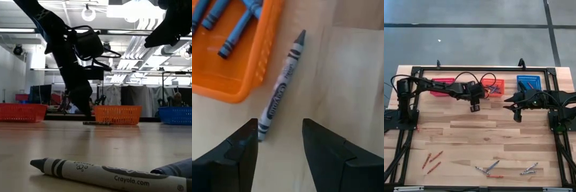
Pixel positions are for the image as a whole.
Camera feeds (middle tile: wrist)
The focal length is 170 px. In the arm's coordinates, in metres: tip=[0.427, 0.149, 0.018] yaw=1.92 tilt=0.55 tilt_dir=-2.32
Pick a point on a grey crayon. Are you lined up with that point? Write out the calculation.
Grey crayon: at (281, 86)
Going straight down, the gripper lands at: (288, 126)
Offset right in the image ≈ -0.003 m
Offset up in the image ≈ 0.030 m
Image right, in the arm's axes = (cos(yaw), sin(yaw)) = (cos(1.92), sin(1.92)) = (-0.342, 0.940)
Image up, in the arm's axes = (-sin(yaw), cos(yaw)) = (-0.940, -0.342)
Move = offset right × image right + offset up × image up = -0.003 × (-0.342, 0.940) + 0.030 × (-0.940, -0.342) = (-0.027, -0.013) m
Goal = tip + move = (0.427, 0.149) + (-0.027, -0.013) = (0.400, 0.136) m
Length of the move = √((-0.027)² + (-0.013)²) = 0.030 m
Lined up (within 0.02 m)? 0.030 ≥ 0.02, so no
